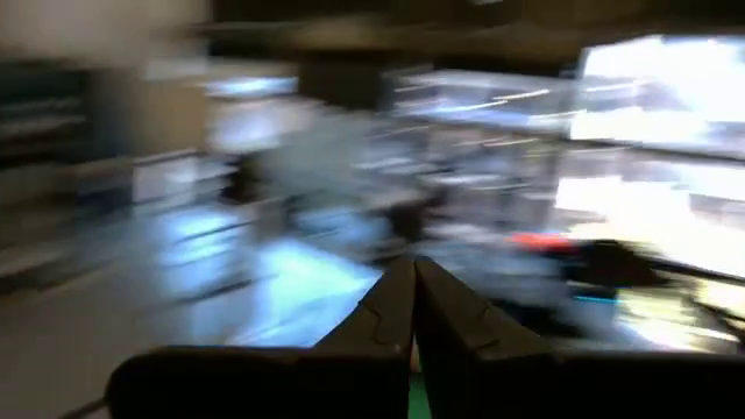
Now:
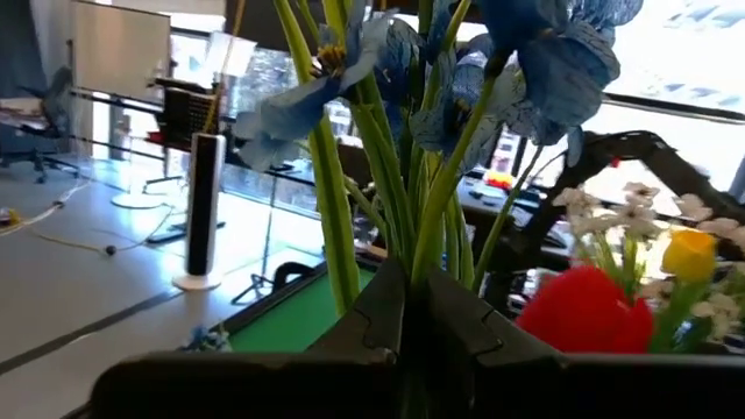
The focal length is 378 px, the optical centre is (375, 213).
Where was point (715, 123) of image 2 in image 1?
out of view
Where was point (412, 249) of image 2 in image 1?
moved
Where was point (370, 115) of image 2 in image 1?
moved
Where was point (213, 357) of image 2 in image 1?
on the gripper
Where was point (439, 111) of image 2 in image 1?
moved
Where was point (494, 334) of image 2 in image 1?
on the gripper
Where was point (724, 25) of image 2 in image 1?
out of view
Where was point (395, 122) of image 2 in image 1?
moved
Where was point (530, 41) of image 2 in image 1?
moved
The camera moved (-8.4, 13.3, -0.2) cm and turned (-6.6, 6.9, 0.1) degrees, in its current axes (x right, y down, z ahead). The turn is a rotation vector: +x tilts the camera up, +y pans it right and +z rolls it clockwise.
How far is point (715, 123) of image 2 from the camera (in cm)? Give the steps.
Same point in image 1: out of view, so can't triangulate
Depth ≈ 245.6 cm
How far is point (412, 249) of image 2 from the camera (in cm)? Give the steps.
Same point in image 1: it moved, so can't triangulate
Depth ≈ 10.8 cm
